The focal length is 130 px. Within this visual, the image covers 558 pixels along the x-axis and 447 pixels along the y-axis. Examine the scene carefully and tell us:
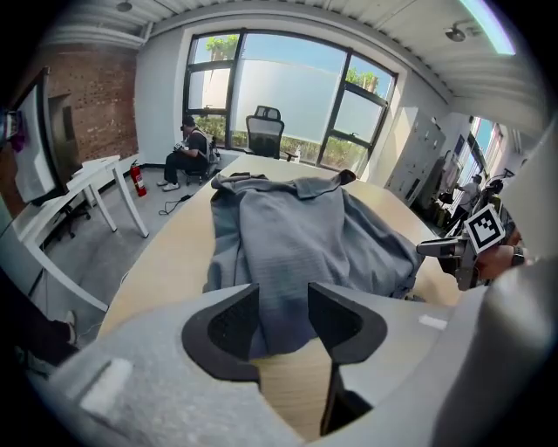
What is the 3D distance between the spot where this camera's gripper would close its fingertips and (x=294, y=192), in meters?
0.256

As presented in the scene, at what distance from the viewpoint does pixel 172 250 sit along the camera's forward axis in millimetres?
179

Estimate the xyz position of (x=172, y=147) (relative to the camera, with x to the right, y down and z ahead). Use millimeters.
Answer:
(-1943, -1294, 1778)

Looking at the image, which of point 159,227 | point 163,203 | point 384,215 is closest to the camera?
point 384,215

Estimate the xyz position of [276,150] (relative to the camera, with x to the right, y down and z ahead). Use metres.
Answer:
(-0.054, -0.954, 1.677)

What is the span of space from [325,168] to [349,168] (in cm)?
48.9

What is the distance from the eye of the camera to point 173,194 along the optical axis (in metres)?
1.456

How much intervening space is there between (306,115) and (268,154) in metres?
0.977

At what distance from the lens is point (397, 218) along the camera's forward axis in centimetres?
44.9

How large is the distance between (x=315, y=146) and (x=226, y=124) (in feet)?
5.159

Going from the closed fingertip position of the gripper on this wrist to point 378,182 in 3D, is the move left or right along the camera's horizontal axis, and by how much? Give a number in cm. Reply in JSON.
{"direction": "right", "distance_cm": 153.3}

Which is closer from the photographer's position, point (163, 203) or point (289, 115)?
point (163, 203)

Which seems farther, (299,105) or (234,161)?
(299,105)

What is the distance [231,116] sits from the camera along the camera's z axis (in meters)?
1.767

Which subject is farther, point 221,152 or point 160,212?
point 221,152

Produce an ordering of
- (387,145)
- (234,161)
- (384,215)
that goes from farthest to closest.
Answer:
(387,145)
(234,161)
(384,215)

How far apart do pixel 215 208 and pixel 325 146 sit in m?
2.317

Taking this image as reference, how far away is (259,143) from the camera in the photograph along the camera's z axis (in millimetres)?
1542

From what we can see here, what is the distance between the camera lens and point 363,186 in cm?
66.7

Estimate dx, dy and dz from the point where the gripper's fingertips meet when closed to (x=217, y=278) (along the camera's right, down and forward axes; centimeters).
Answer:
(-9.4, 2.6, 5.1)

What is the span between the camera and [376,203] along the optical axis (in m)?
0.512

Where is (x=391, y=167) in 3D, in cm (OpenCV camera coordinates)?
(160.3, -77.2, 150.5)

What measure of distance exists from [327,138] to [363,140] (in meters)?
0.686

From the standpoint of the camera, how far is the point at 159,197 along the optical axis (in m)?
1.348

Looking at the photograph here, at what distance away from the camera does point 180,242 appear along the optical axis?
0.195 m

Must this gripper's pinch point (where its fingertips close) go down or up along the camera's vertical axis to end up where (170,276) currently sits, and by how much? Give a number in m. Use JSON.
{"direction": "down", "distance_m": 0.028}

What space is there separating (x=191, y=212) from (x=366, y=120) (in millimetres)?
2763
